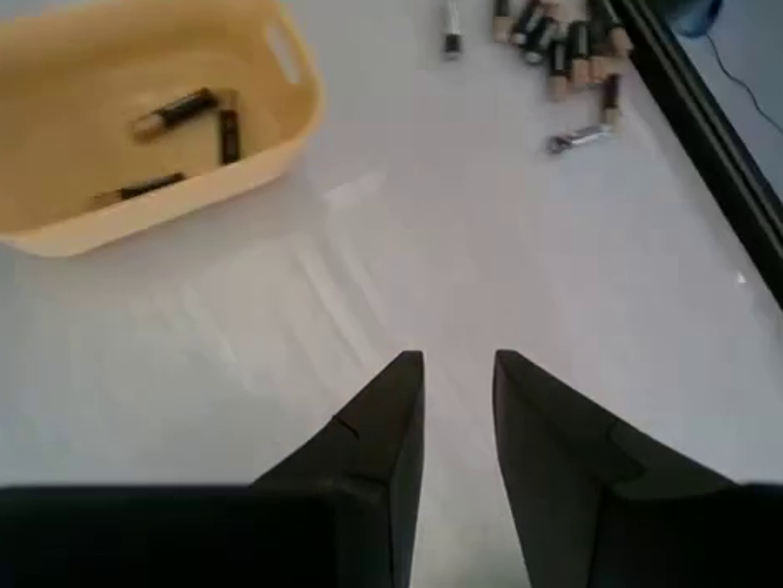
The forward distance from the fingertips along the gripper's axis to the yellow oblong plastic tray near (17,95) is 0.171 m.
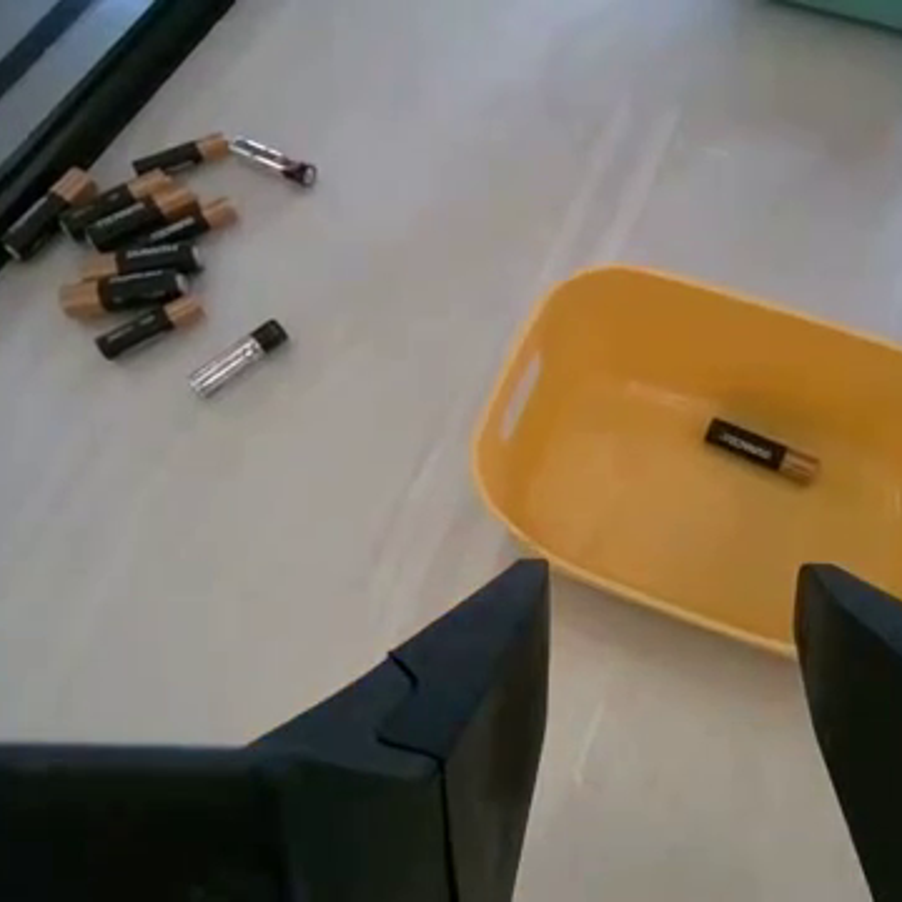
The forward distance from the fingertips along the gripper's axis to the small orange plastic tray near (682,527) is 0.175 m.
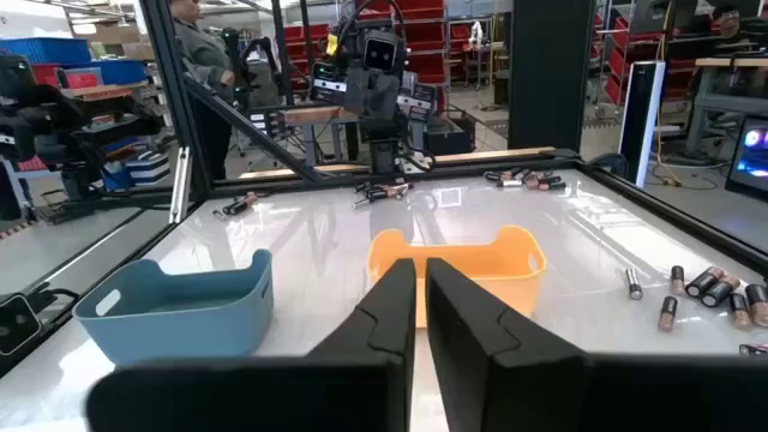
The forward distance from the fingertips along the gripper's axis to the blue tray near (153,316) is 0.155 m.
